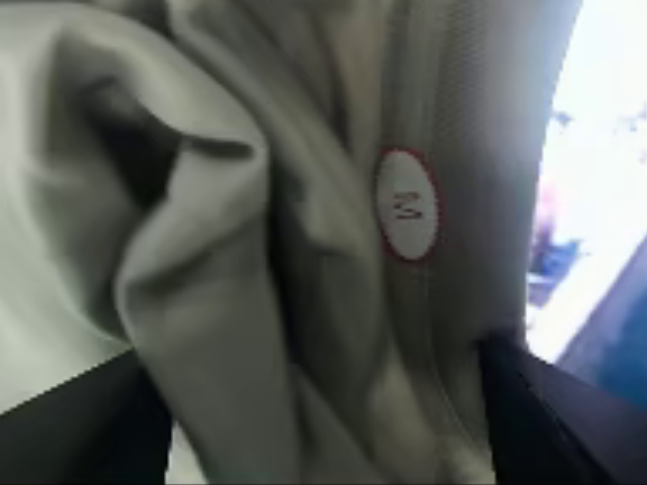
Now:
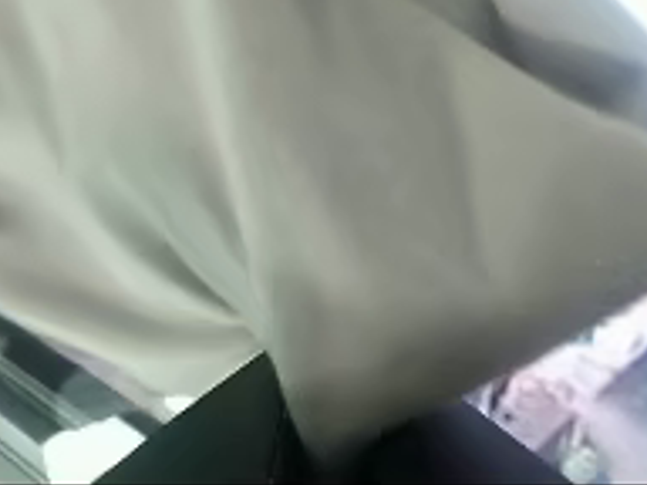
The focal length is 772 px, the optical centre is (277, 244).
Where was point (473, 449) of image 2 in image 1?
on the gripper
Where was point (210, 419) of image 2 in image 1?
on the gripper
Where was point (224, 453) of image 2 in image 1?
on the gripper
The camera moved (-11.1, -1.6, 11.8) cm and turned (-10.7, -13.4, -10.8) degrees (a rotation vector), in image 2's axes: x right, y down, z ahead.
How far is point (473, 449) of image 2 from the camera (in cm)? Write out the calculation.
Match in image 1: it moves with the camera, so can't triangulate
Depth ≈ 10.8 cm
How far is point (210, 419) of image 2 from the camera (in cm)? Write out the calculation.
Match in image 1: it moves with the camera, so can't triangulate
Depth ≈ 11.7 cm
